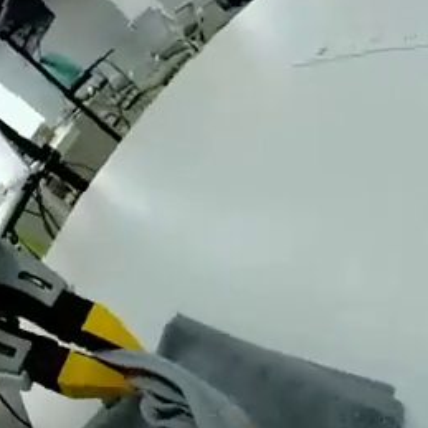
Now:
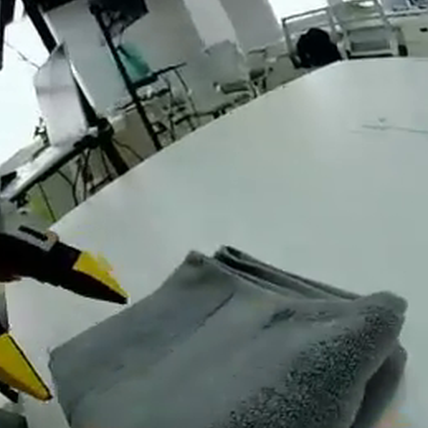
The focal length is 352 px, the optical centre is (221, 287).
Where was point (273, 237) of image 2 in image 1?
[233, 252]
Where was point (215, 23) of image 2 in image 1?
out of view
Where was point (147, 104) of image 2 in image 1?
[92, 102]
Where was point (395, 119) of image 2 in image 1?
[337, 47]
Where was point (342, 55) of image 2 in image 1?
out of view
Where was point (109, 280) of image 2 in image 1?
moved
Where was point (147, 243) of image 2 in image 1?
[115, 285]
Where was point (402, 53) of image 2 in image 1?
out of view
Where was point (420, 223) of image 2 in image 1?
[398, 191]
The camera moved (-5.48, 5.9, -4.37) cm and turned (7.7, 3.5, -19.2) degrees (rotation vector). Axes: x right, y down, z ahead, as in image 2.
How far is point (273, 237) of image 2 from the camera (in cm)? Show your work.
In image 1: (233, 252)
Lens distortion: small
With the camera's turn undone = (233, 252) rotated by (-7.7, -3.5, 19.2) degrees = (215, 301)
Disparity in y = 301 - 237 = 64 px
Pixels from centre = 301 - 287 = 14 px
Depth = (focal length · move down - pixels from centre · move ahead) / disparity = (352 · 5.9 - 14 · (-4.37)) / 64 = (2076.8 - (-61.18)) / 64 = 2137.98 / 64 = 33.4 cm
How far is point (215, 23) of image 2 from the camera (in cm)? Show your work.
In image 1: out of view, so can't triangulate
Depth by eye ≈ 348.5 cm
